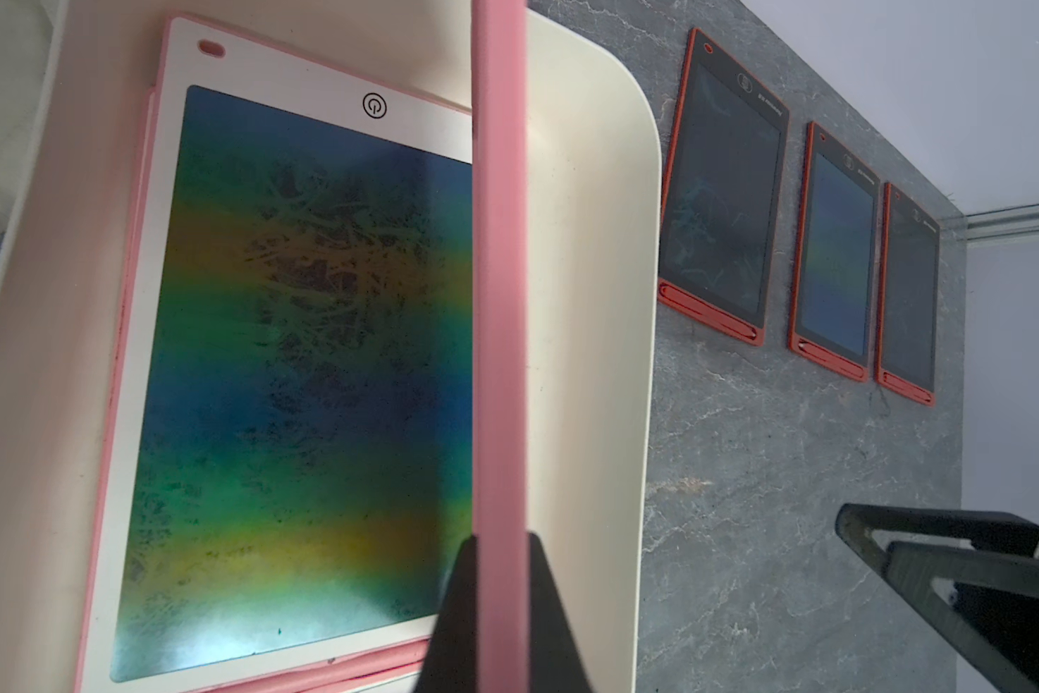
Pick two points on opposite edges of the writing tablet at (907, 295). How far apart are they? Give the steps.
Actual size ≈ 22.6 cm
Edges: (904, 395), (911, 199)
Size in the image = √((911 − 904)² + (395 − 199)²) = 196 px
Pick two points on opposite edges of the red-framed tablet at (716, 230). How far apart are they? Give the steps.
Actual size ≈ 22.5 cm
Edges: (706, 323), (736, 61)
Size in the image = √((736 − 706)² + (323 − 61)²) = 264 px
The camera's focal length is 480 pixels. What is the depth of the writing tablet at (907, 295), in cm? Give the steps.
Distance from the camera = focal length × actual size / size in the image = 480 × 22.6 / 196 = 55.3 cm
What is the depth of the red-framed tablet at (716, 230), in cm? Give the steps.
Distance from the camera = focal length × actual size / size in the image = 480 × 22.5 / 264 = 40.9 cm
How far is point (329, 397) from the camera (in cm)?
23.2
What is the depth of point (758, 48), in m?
0.45
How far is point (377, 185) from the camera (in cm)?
25.2
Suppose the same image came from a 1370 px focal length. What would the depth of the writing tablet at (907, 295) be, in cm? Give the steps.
Distance from the camera = focal length × actual size / size in the image = 1370 × 22.6 / 196 = 158.0 cm
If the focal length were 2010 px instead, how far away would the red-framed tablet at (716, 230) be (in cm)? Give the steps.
Distance from the camera = focal length × actual size / size in the image = 2010 × 22.5 / 264 = 171.3 cm
